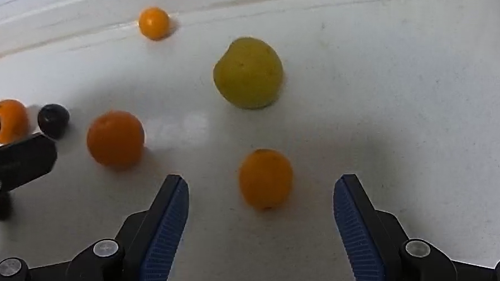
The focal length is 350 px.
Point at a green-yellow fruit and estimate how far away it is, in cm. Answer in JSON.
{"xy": [248, 74], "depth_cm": 22.7}
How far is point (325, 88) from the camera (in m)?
0.27
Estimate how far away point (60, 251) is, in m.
0.17
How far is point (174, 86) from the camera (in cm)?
28.2
